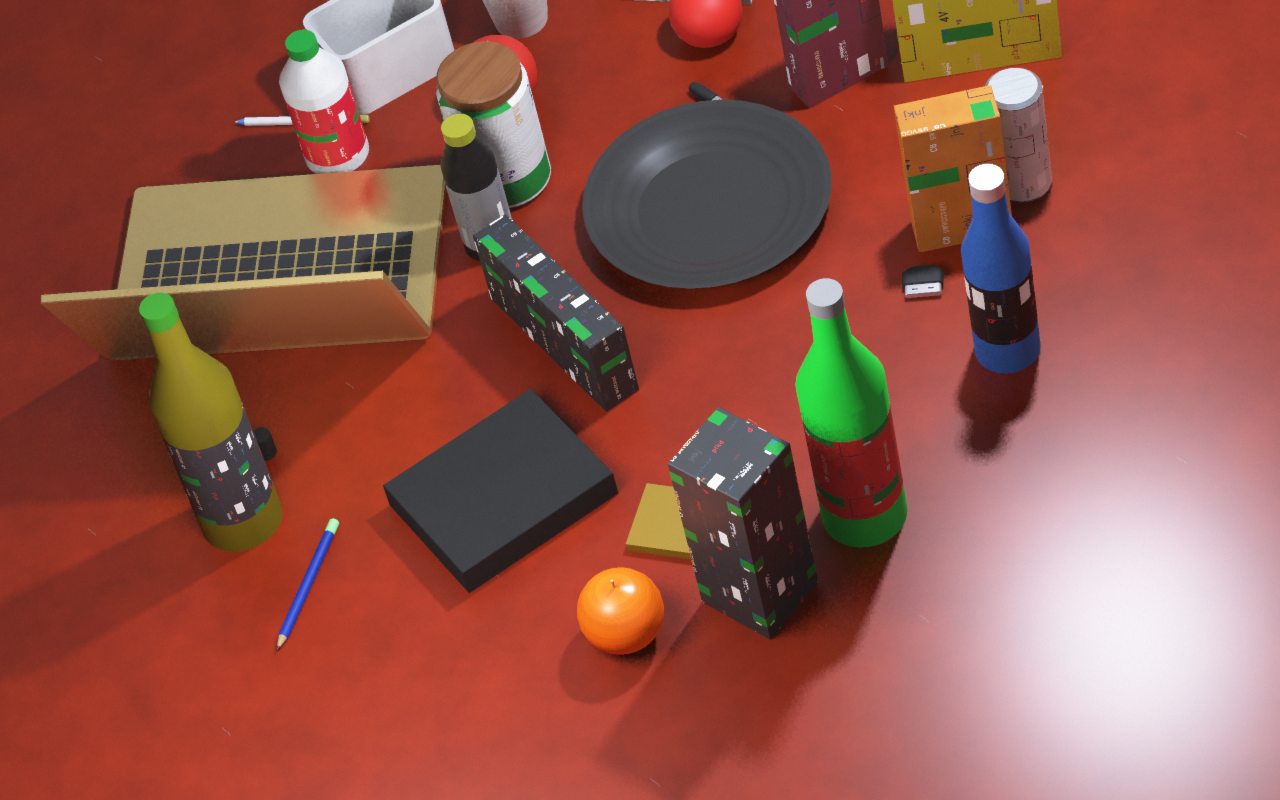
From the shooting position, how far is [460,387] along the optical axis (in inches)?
133.24

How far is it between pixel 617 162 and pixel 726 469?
0.574 metres

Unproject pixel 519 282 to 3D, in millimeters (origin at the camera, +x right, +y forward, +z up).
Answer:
(-110, 3334, 107)

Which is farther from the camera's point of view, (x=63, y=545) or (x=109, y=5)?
(x=109, y=5)

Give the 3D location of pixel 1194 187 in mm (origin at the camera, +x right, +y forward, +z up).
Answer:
(515, 3396, 197)

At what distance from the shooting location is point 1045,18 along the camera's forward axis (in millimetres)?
3483

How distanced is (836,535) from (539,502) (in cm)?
26.7

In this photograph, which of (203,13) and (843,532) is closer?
(843,532)

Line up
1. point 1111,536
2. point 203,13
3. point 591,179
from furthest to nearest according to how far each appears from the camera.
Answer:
point 203,13, point 591,179, point 1111,536

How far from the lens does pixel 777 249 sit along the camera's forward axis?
3408 mm

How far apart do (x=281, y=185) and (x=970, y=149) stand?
0.701 meters

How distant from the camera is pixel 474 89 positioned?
3.409 m

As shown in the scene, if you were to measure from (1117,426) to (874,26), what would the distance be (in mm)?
508

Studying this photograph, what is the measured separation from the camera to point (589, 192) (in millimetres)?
3483

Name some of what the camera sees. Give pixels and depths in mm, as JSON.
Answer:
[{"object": "bottle", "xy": [208, 436], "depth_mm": 3178}]

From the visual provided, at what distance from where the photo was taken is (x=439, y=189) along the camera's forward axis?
3530 millimetres

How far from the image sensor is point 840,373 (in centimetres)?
303.5

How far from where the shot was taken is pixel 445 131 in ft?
11.041
